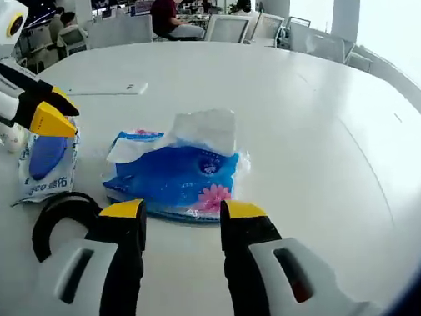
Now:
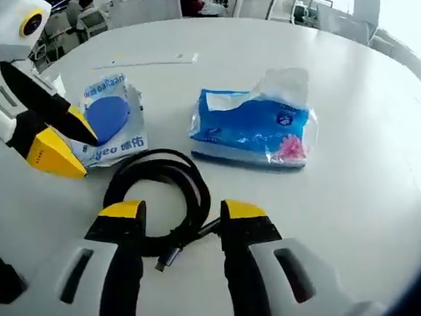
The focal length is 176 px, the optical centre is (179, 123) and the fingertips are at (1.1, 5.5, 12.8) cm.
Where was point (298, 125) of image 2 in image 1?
[227, 173]
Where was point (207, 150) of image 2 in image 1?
[120, 197]
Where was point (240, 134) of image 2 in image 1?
[155, 184]
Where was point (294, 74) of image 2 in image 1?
[216, 117]
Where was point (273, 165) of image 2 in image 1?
[193, 218]
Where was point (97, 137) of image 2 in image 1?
[36, 172]
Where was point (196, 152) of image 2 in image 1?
[111, 197]
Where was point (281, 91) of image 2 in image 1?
[202, 136]
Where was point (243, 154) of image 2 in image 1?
[156, 205]
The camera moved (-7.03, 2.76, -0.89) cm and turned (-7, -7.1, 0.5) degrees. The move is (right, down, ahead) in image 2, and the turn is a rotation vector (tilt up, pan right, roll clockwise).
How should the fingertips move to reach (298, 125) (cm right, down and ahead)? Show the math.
In image 1: (227, 173)
Lens distortion: too large to triangulate
Depth by eye ≈ 17.4 cm
Right of the camera ≈ 14.0 cm
Down from the camera ≈ 0.3 cm
From the fingertips = (right, down, depth) - fingertips = (14.0, 0.3, 17.4) - (1.1, 5.5, 12.8) = (12.9, -5.2, 4.6) cm
Would closing now pinch that exact spot? no
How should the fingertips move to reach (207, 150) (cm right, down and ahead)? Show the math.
In image 1: (120, 197)
Lens distortion: too large to triangulate
Depth by eye ≈ 19.0 cm
Right of the camera = (x - centre x) · depth / focal length = (207 - 179) · 19.0 / 176 = 3.0 cm
Down from the camera = (y - centre y) · depth / focal length = (150 - 123) · 19.0 / 176 = 2.9 cm
From the fingertips = (right, down, depth) - fingertips = (3.0, 2.9, 19.0) - (1.1, 5.5, 12.8) = (1.9, -2.6, 6.2) cm
Would closing now pinch that exact spot? no
